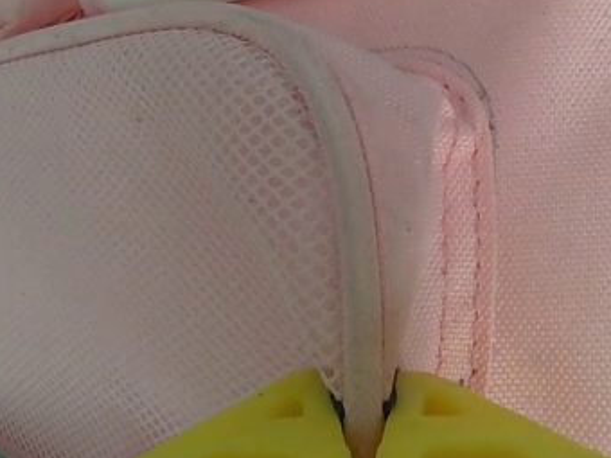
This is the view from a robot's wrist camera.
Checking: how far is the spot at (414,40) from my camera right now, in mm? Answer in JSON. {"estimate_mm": 132}
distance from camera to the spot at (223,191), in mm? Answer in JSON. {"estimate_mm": 103}
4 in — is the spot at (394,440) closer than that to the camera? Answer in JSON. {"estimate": true}
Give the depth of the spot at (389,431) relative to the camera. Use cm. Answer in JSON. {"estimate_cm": 7.6}
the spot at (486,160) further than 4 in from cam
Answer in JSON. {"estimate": true}
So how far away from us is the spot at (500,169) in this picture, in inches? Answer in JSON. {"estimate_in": 5.0}
